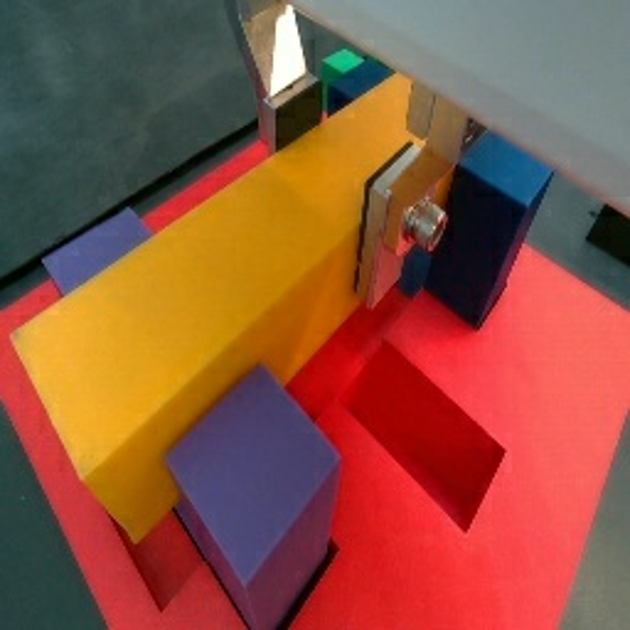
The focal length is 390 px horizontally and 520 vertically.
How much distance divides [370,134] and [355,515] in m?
0.10

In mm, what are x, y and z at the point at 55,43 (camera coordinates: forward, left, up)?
(275, 182, 149)

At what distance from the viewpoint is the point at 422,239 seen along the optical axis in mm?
105

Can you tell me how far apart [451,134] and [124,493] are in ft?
0.32

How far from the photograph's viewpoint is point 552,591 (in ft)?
0.42

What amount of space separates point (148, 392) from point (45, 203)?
25.2 cm

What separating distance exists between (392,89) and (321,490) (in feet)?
0.42

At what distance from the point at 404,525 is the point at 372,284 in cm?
6.6

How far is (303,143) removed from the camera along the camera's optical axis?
0.14 meters

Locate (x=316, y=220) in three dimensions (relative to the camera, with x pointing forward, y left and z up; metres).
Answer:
(0.117, -0.003, 0.022)

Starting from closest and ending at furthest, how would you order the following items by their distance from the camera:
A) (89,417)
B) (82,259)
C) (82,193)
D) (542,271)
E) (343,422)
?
(89,417) < (82,259) < (343,422) < (542,271) < (82,193)

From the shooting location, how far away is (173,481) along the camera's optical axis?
9.9cm

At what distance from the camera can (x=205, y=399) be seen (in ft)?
0.30

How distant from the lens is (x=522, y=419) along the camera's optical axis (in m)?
0.16

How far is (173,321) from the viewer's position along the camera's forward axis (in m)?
0.09

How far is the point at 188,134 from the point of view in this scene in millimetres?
326

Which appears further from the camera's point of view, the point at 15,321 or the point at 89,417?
the point at 15,321

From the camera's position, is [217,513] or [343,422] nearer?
[217,513]

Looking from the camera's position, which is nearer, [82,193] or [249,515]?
[249,515]

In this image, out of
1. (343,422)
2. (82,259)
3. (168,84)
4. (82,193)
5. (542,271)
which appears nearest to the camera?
(82,259)

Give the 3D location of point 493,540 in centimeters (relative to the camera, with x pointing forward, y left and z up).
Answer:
(13.6, -6.6, -5.9)

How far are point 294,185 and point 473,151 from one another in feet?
0.28

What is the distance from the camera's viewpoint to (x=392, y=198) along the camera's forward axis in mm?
106
